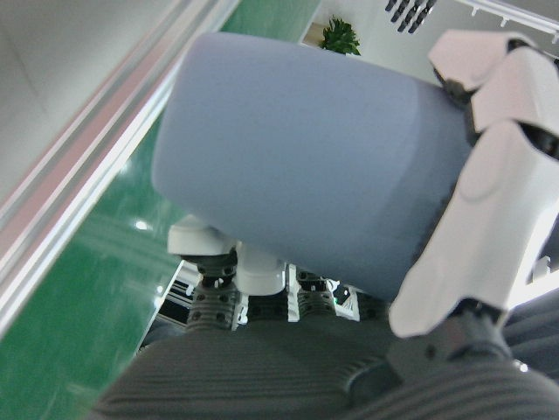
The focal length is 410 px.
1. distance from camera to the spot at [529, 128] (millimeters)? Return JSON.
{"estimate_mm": 72}
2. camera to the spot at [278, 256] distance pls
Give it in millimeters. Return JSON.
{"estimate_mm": 116}
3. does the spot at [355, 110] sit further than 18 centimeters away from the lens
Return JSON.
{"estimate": false}
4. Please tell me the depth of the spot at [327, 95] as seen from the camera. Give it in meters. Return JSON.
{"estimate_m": 0.097}
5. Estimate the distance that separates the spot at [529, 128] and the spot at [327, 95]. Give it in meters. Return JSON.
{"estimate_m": 0.044}
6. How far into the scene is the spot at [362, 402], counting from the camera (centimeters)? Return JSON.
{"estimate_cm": 7.4}
